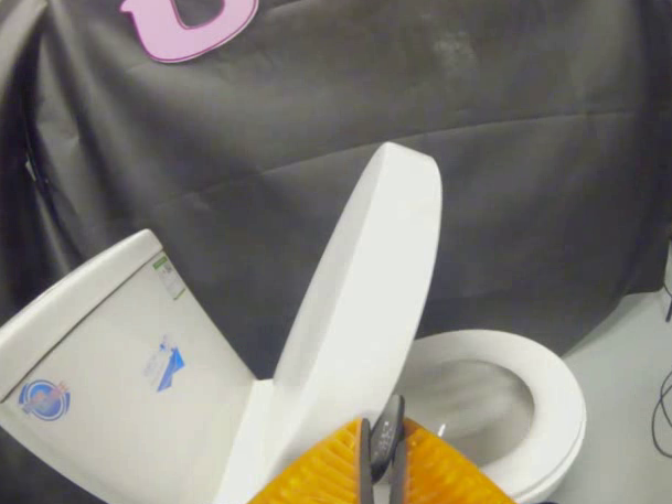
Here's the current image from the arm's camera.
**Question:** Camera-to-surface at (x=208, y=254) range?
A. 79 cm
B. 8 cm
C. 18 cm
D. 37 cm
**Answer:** A

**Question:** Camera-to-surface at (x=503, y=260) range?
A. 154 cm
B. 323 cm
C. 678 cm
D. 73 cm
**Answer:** D

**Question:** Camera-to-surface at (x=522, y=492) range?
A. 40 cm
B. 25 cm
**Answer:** B

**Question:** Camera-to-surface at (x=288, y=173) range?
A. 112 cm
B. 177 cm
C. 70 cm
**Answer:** C

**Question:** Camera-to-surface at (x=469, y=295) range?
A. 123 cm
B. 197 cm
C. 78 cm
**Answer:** C

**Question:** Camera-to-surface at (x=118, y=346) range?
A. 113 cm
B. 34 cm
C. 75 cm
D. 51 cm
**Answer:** B

